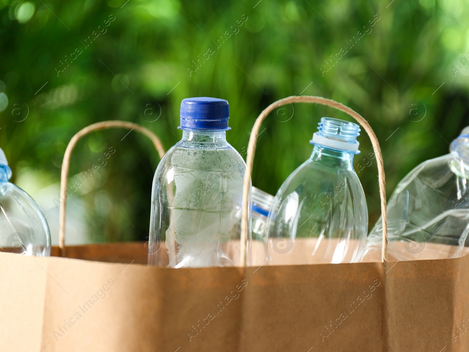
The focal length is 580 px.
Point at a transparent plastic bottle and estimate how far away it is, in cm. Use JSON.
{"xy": [197, 192], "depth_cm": 39.7}
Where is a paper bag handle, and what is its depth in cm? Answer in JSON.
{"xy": [253, 148], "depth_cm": 31.4}
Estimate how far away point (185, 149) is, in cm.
39.8
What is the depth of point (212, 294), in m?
0.30
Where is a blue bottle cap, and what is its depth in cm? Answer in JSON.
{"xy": [204, 114], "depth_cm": 35.3}
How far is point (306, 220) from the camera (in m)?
0.41
